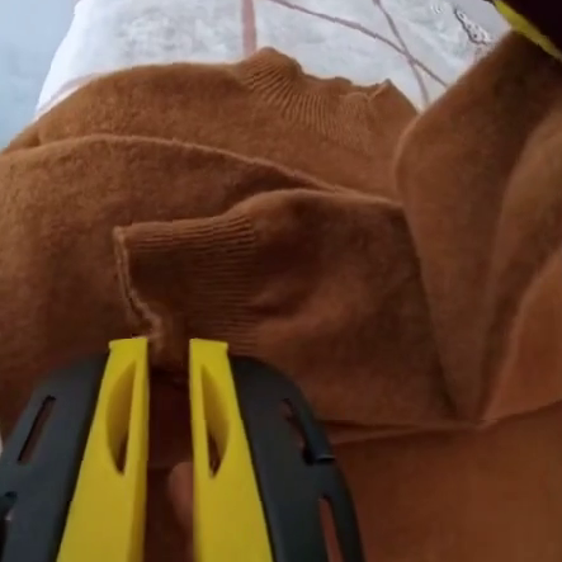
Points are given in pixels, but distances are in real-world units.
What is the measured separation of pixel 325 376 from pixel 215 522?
14.1 cm

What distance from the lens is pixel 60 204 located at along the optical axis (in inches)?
7.21

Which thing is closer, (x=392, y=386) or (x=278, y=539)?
(x=278, y=539)

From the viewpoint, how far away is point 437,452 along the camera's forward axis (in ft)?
0.778

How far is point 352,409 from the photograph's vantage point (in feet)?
0.644

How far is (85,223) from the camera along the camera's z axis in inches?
7.22

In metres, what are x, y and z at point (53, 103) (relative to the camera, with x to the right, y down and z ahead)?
(-0.171, -0.163, 0.248)

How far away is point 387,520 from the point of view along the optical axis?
0.203 m

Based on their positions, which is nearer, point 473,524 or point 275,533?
point 275,533

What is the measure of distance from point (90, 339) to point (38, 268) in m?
0.052

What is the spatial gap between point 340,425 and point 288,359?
0.172 ft

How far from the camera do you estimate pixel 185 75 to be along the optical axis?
262 millimetres

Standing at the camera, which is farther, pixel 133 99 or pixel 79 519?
pixel 133 99

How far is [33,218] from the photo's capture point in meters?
0.175

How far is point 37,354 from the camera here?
0.481ft

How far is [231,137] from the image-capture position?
25.6cm

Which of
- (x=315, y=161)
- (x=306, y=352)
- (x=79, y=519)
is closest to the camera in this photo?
(x=79, y=519)

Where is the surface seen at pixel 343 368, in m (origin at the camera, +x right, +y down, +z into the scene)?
(0.036, 0.047, 0.200)

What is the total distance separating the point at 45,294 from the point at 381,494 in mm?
240

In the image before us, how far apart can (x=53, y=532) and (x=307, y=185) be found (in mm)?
241

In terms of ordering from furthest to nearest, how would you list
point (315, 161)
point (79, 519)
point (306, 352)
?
point (315, 161) > point (306, 352) > point (79, 519)

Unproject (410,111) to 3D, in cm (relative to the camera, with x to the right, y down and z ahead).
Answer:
(14.7, -18.9, 38.0)

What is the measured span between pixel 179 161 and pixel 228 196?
0.039m
